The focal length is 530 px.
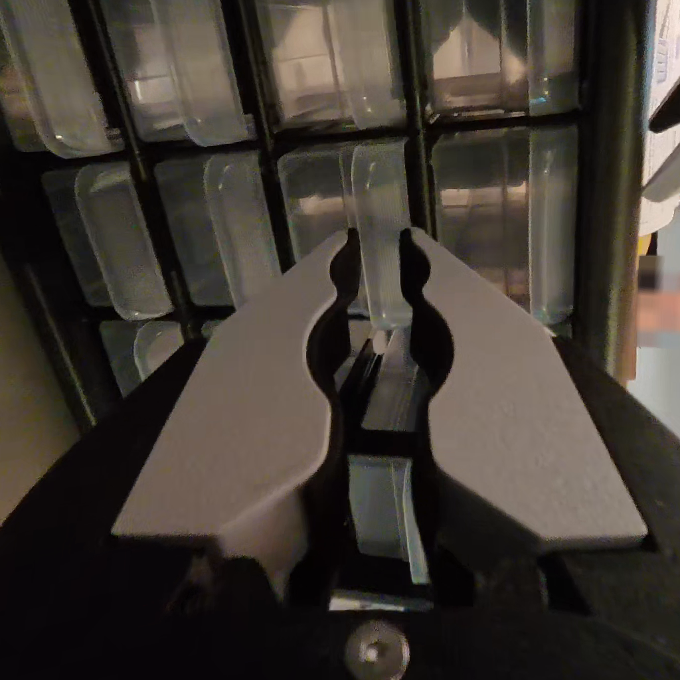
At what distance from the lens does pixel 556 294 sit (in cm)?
14.9

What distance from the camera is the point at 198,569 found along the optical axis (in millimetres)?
65

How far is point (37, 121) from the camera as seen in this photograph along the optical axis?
162 millimetres

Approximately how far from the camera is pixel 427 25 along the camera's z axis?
0.130m

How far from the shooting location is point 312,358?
0.303 ft

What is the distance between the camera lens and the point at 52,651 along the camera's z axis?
59mm

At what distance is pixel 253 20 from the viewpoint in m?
0.140
